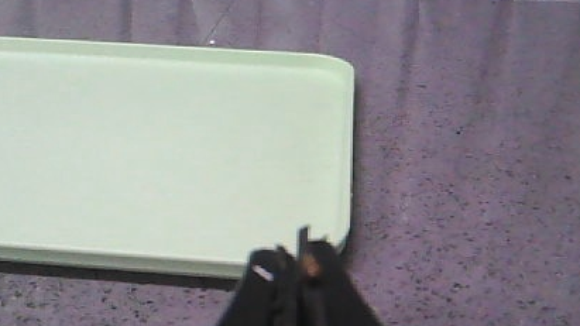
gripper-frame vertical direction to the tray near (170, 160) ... Down.
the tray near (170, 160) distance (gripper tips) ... 26.3 centimeters.
